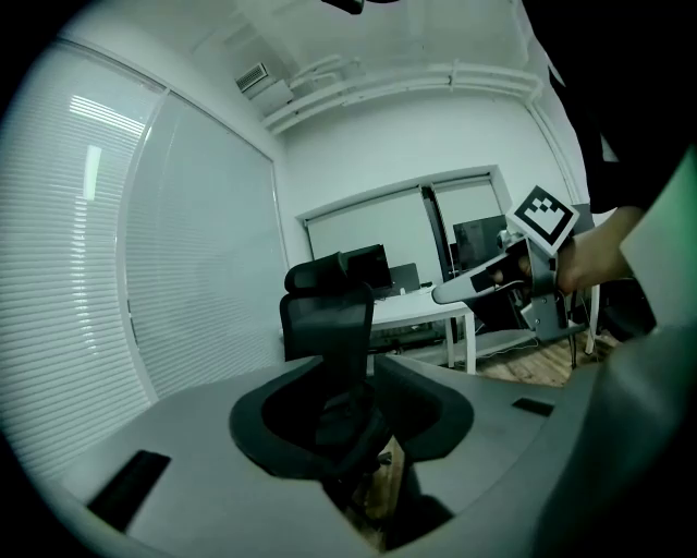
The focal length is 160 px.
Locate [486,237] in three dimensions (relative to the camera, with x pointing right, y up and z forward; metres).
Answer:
(1.115, 0.318, 1.092)

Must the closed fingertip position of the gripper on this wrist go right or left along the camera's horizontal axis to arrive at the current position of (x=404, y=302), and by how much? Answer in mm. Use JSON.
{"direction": "right", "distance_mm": 418}

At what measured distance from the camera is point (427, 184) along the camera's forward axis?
1607mm

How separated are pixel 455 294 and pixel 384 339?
7.464 feet

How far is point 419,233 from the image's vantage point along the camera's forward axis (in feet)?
5.42

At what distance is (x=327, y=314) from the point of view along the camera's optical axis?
29.04 inches

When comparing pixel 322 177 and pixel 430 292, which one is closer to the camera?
pixel 430 292

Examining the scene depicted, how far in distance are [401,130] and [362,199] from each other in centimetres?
97.4

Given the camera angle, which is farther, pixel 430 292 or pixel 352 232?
pixel 352 232

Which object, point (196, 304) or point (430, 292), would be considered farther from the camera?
point (430, 292)

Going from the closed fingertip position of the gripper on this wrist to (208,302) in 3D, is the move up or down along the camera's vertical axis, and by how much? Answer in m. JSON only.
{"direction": "down", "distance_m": 0.088}

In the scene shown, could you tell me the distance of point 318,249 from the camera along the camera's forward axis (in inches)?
76.41

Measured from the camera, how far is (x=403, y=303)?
1.19m

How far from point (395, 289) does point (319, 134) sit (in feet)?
7.02

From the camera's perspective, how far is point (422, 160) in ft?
4.72

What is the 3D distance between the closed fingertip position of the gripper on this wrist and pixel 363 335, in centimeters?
55.1

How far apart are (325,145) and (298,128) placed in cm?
64.2

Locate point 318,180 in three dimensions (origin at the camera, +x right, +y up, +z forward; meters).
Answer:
(-0.352, 1.114, 1.738)

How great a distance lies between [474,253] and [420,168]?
3.341 ft

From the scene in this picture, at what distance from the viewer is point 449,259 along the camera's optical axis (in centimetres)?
163.8

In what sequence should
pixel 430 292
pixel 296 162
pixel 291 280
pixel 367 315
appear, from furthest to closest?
pixel 296 162, pixel 430 292, pixel 291 280, pixel 367 315

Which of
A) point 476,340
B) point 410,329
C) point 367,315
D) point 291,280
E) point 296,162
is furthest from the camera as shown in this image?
point 410,329

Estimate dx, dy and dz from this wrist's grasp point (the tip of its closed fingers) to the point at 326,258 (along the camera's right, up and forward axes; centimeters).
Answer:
(-11.9, 13.9, 68.8)

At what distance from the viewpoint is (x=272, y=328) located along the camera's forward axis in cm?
115.3

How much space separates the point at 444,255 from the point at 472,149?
125.3 centimetres

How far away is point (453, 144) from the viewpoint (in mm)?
1334

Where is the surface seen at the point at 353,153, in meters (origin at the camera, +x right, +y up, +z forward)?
(0.052, 1.408, 1.626)
